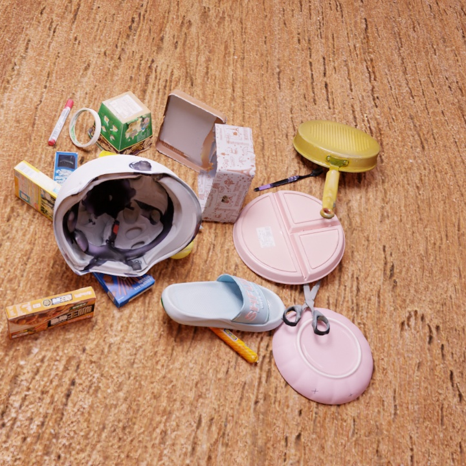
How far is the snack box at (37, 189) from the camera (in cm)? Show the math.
Endpoints: (20, 161), (52, 218)
Real span: about 12.9 cm
Span in pixels = sqrt((52 - 20)^2 + (218 - 161)^2) = 65 px
Focal length: about 590 px
Distance from the camera = focal length * real span / span in pixels = 590 * 12.9 / 65 = 117.1 cm
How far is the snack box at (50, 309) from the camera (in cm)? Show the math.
Endpoints: (7, 323), (95, 301)
Real span: about 15.9 cm
Span in pixels = sqrt((95 - 7)^2 + (323 - 301)^2) = 91 px
Distance from the camera = focal length * real span / span in pixels = 590 * 15.9 / 91 = 103.1 cm
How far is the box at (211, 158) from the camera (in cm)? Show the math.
Endpoints: (204, 104), (204, 220)
Real span: about 24.4 cm
Span in pixels = 220 - 104 = 116 px
Distance from the camera = focal length * real span / span in pixels = 590 * 24.4 / 116 = 124.1 cm
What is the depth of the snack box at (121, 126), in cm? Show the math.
Endpoints: (126, 91), (126, 154)
Real span: about 13.8 cm
Span in pixels = 154 - 91 = 63 px
Distance from the camera = focal length * real span / span in pixels = 590 * 13.8 / 63 = 129.2 cm
